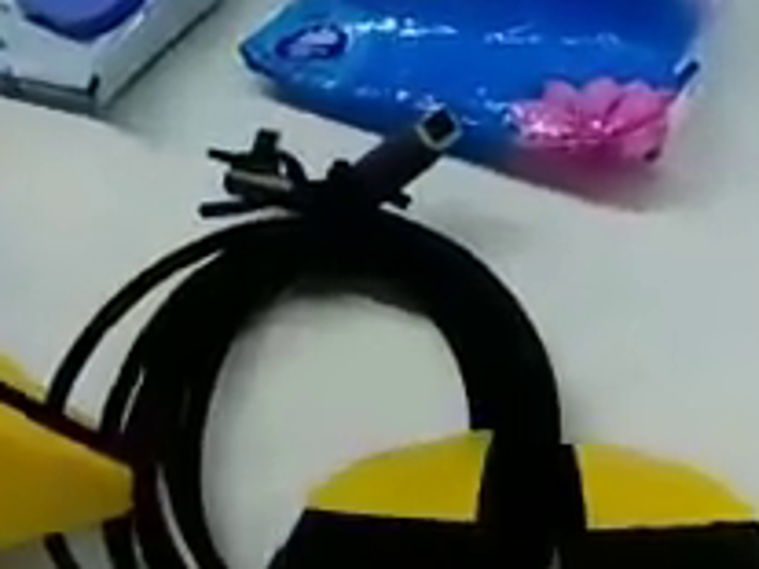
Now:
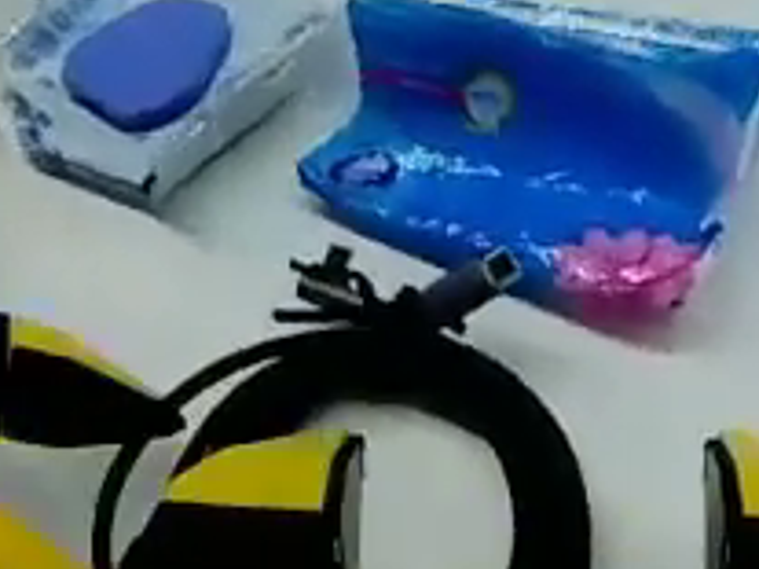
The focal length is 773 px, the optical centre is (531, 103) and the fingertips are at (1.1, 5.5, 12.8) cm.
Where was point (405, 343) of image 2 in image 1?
[344, 225]
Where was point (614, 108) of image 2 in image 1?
out of view
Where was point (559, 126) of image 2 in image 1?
out of view
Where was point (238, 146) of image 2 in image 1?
[185, 39]
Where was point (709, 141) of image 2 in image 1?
out of view
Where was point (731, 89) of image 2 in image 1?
out of view
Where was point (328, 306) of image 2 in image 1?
[255, 195]
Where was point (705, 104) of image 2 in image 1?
out of view
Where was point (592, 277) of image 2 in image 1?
[555, 132]
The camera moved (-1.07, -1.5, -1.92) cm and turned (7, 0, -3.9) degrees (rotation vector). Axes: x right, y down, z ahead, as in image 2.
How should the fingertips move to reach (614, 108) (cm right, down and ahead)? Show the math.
Same point in image 1: out of view, so can't triangulate
Estimated depth ≈ 20.4 cm
Right of the camera = (x - centre x) × depth / focal length = (614 - 531) × 20.4 / 773 = 2.2 cm
Down from the camera = (y - centre y) × depth / focal length = (108 - 103) × 20.4 / 773 = 0.1 cm
From the fingertips = (right, down, depth) - fingertips = (2.2, 0.1, 20.4) - (1.1, 5.5, 12.8) = (1.1, -5.4, 7.6) cm
Between the fingers? no
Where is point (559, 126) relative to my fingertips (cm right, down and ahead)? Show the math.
Same point in image 1: out of view, so can't triangulate
Estimated depth ≈ 21.3 cm
Right of the camera = (x - centre x) × depth / focal length = (559 - 531) × 21.3 / 773 = 0.8 cm
Down from the camera = (y - centre y) × depth / focal length = (126 - 103) × 21.3 / 773 = 0.6 cm
From the fingertips = (right, down, depth) - fingertips = (0.8, 0.6, 21.3) - (1.1, 5.5, 12.8) = (-0.3, -4.9, 8.5) cm
Between the fingers? no
